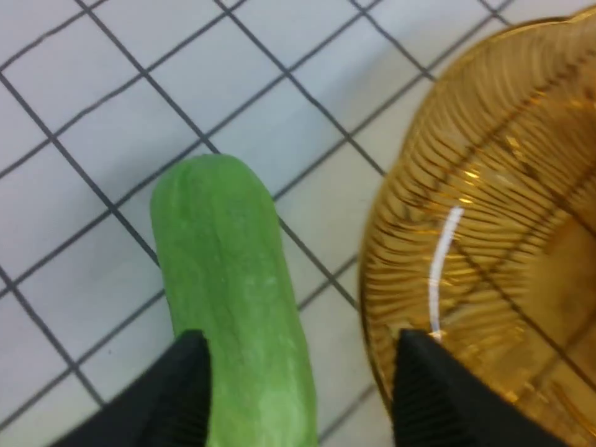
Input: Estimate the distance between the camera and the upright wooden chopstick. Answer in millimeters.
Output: I'd need a view that shows the upright wooden chopstick, and this one doesn't.
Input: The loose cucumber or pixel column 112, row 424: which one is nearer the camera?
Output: Pixel column 112, row 424 is in front.
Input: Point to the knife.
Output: No knife in view, so I can't say.
